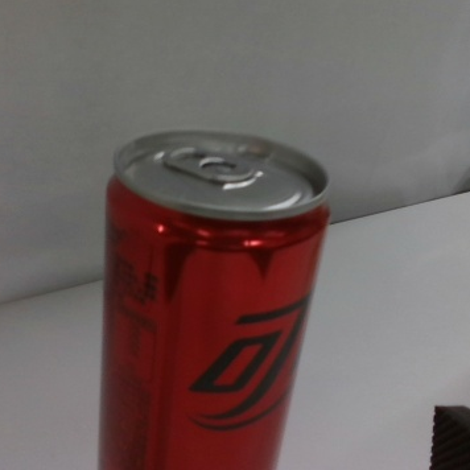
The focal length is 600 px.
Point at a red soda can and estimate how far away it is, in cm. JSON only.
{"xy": [168, 359], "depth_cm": 16.4}
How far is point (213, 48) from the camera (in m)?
0.312
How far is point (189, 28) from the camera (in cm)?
29.7
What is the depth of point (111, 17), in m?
0.270
